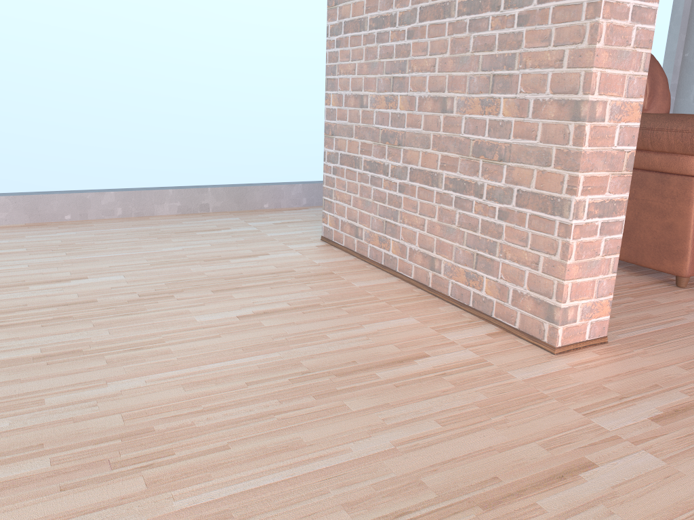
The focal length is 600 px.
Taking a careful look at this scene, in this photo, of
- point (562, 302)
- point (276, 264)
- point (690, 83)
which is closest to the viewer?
point (562, 302)

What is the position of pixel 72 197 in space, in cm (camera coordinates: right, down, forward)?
(-137, -31, 299)

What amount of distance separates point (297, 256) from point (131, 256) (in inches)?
26.0

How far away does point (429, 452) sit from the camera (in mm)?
1135

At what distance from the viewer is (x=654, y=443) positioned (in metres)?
1.19

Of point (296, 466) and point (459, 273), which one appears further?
point (459, 273)

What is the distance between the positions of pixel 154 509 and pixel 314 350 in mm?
676

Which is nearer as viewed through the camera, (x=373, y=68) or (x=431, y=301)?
(x=431, y=301)

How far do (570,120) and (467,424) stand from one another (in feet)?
2.59

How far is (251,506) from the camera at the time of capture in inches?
38.2

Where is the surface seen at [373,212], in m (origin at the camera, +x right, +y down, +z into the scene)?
(0.10, -0.19, 2.36)

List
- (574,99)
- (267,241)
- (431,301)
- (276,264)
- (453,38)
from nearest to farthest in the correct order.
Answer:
(574,99)
(453,38)
(431,301)
(276,264)
(267,241)

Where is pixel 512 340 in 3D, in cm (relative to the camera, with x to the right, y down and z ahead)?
(47, 23, 169)

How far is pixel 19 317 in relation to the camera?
1732 millimetres

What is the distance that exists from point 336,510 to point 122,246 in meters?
1.89

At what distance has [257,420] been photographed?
122 cm

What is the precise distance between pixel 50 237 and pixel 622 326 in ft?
7.62

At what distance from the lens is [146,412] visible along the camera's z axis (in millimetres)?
1241

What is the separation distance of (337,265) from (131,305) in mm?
818

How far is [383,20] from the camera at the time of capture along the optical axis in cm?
217

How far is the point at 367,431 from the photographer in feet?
3.93

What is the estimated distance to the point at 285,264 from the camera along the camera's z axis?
2.37m

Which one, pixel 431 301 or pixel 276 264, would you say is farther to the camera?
pixel 276 264
